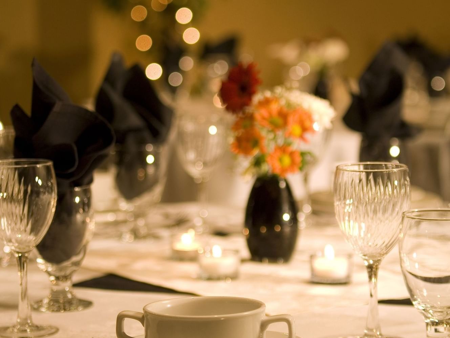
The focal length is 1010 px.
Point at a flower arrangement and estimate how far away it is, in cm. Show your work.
Location: (272, 122)
Opposite edges: (227, 78), (311, 159)
Apparent span = √((311 - 227)² + (159 - 78)²) = 117 px
Physical span ≈ 16.3 cm
Depth = focal length × physical span / apparent span = 1010 × 16.3 / 117 = 140.7 cm
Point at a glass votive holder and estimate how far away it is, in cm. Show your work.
Location: (218, 263)
Opposite edges: (198, 263), (240, 263)
Apparent span = 240 - 198 = 42 px
Physical span ≈ 5.5 cm
Depth = focal length × physical span / apparent span = 1010 × 5.5 / 42 = 132.3 cm
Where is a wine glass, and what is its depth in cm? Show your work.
Location: (65, 250)
Opposite edges: (55, 310), (77, 187)
Apparent span = √((77 - 55)² + (310 - 187)²) = 125 px
Physical span ≈ 15.1 cm
Depth = focal length × physical span / apparent span = 1010 × 15.1 / 125 = 122.0 cm
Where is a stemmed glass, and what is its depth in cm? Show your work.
Location: (200, 153)
Opposite edges: (199, 232), (201, 113)
Apparent span = √((201 - 199)² + (232 - 113)²) = 119 px
Physical span ≈ 18.9 cm
Depth = focal length × physical span / apparent span = 1010 × 18.9 / 119 = 160.4 cm
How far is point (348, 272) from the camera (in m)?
1.304
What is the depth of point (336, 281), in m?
1.300
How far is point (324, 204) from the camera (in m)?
1.745
